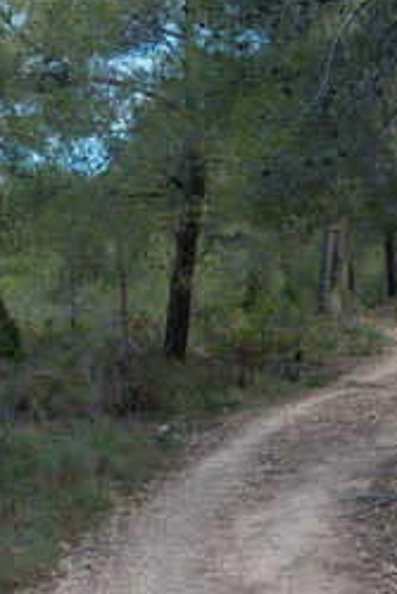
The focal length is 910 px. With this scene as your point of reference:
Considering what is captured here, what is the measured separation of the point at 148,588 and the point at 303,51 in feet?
14.4

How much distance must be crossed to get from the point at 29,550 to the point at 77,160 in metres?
6.77

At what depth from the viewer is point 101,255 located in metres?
13.3

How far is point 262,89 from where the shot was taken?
25.2 feet

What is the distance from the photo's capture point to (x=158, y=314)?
18.5 metres

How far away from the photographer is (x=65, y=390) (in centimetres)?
1319

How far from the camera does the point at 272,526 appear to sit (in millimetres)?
7542

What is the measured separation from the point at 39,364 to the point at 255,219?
6258mm

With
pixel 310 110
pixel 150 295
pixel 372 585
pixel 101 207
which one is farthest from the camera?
pixel 150 295

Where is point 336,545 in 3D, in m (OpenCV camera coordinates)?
(1.06, 1.91, 6.83)

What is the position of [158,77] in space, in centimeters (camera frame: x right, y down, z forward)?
(-50, -277, 1195)

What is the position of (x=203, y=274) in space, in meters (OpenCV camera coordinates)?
(0.10, -0.39, 16.61)

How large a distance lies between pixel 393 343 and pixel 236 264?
3.91m

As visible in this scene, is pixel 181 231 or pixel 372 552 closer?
pixel 372 552

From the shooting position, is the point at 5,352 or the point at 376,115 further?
the point at 5,352

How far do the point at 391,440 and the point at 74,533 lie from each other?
3706 mm

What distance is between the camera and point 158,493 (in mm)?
9131

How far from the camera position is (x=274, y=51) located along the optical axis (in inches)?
295

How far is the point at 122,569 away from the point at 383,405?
5692 mm

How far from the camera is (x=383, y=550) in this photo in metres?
6.54

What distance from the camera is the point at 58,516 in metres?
8.11

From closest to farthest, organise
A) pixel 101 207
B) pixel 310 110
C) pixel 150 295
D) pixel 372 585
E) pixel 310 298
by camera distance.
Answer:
pixel 372 585, pixel 310 110, pixel 101 207, pixel 150 295, pixel 310 298

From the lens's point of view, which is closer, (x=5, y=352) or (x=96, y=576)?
(x=96, y=576)
